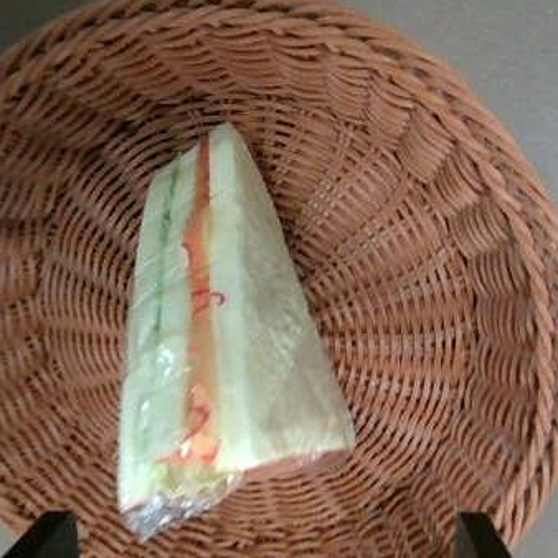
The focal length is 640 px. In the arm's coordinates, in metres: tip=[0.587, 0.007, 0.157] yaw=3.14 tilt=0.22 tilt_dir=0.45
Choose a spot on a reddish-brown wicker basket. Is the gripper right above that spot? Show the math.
Reddish-brown wicker basket: pixel (426, 240)
Where the gripper would land: (348, 355)
Error right in the image ≈ 0.033 m
Error up in the image ≈ 0.052 m
Image right, in the arm's axes = (cos(yaw), sin(yaw)) = (cos(3.14), sin(3.14)) = (-1.000, 0.002)
Image up, in the arm's axes = (-sin(yaw), cos(yaw)) = (-0.002, -1.000)
Move = error right × image right + error up × image up = 0.033 × (-1.000, 0.002) + 0.052 × (-0.002, -1.000) = (-0.033, -0.052) m
Target = tip + move = (0.587, 0.007) + (-0.033, -0.052) = (0.554, -0.045) m
Distance to move = √((-0.033)² + (-0.052)²) = 0.062 m
Lined up (within 0.02 m)? 0.062 ≥ 0.02, so no
